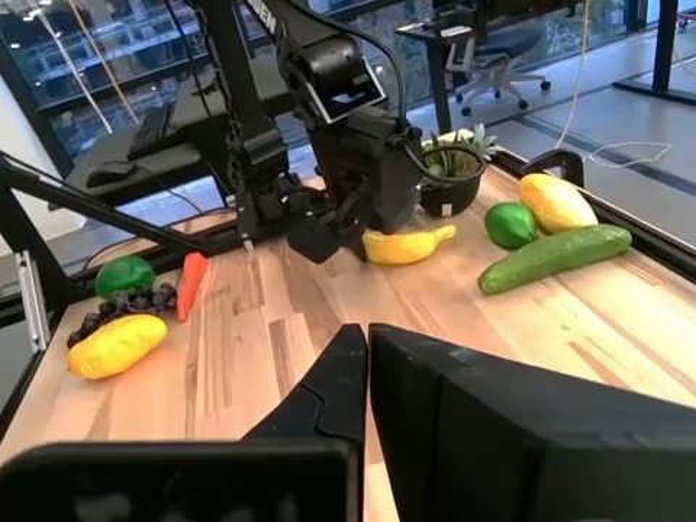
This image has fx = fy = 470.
From where the picture was taken, the spot at [471, 74] is about 3.484 m away.
Comparing the spot at [659, 254] with the spot at [302, 271], the nearer to the camera is the spot at [659, 254].
In this image, the depth of the spot at [608, 118] is roughly 2.918 m.
The spot at [608, 118] and the spot at [471, 74] sit about 1.010 m from each other.
Measured from the camera, the farther of the spot at [125, 158] and the spot at [457, 83] is the spot at [457, 83].
From where the picture was taken, the spot at [473, 366] is about 0.070 m away.
